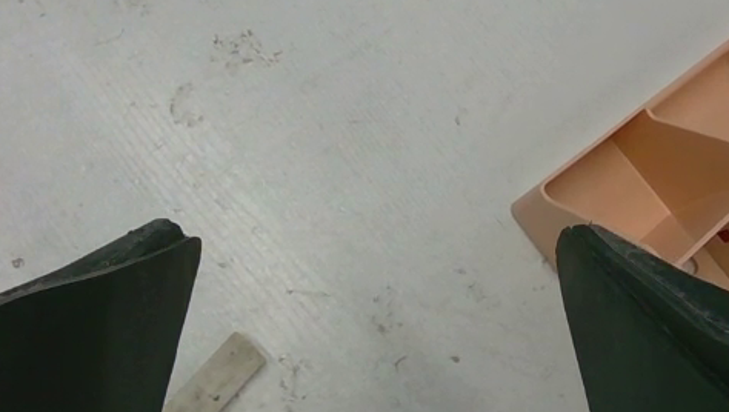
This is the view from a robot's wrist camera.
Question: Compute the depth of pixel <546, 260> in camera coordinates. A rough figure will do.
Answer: 37cm.

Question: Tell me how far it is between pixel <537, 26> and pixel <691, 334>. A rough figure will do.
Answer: 35cm.

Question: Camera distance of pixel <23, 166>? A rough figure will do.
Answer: 34cm.

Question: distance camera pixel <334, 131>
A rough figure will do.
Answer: 37cm.

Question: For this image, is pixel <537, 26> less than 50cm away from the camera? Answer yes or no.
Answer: Yes.

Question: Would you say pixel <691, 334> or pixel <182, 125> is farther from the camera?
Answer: Pixel <182, 125>.

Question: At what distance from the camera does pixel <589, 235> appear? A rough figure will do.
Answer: 13cm.

